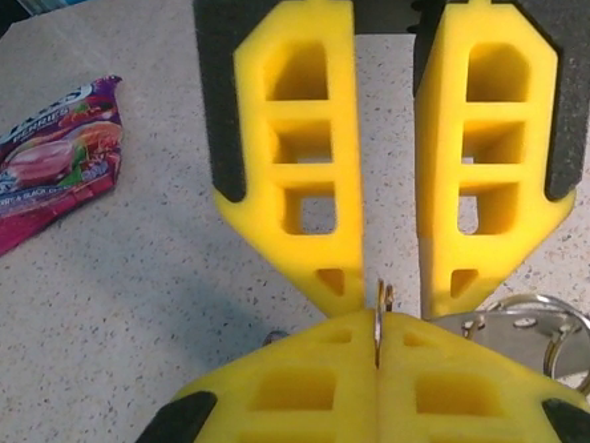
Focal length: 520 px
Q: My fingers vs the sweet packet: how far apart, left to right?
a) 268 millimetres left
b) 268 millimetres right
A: a
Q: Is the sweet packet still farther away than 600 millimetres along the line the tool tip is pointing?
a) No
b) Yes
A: a
